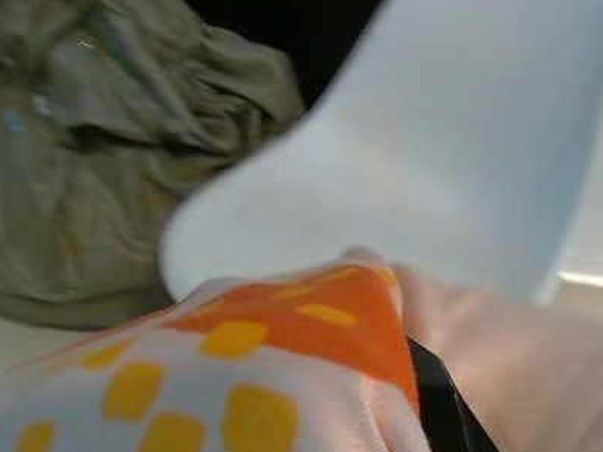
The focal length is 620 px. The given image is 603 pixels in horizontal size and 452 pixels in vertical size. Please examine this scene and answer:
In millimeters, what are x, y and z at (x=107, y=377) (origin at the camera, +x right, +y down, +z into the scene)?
(-22, 17, 71)

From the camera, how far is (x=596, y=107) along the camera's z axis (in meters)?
0.740

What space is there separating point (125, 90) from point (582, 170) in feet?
2.012

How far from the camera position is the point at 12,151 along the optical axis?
3.135ft

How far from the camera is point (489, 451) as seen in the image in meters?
0.073

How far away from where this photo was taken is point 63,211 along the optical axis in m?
0.941

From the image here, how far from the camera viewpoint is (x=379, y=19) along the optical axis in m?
0.880

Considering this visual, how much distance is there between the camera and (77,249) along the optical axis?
950 millimetres

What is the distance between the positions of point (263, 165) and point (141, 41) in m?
0.233

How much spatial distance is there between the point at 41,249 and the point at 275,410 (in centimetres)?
97.3

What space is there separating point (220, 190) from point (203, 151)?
0.148 meters

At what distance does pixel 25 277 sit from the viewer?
3.156 feet

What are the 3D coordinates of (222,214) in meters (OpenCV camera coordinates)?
(-0.102, -0.014, 0.810)

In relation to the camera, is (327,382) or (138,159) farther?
(138,159)

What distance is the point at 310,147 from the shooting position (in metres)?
0.911

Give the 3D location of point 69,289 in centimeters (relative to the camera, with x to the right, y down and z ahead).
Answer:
(-35.6, 9.8, 96.1)

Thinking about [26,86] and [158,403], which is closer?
[158,403]

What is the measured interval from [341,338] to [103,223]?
933mm

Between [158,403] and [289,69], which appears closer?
[158,403]

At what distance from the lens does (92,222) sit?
94.9 cm

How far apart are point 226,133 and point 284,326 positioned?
35.86 inches
